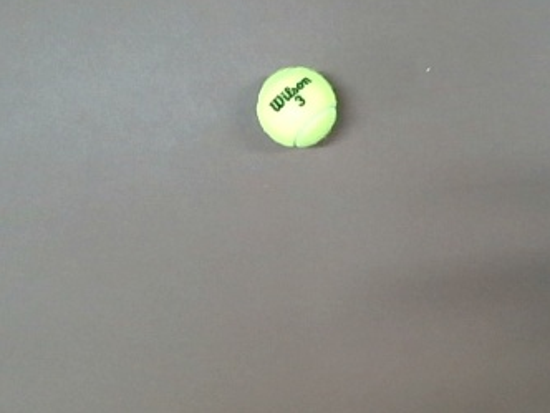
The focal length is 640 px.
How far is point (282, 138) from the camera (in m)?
0.55
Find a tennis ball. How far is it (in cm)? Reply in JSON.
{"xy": [297, 98], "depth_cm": 53.3}
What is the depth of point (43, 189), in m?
0.62
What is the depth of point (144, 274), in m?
0.63
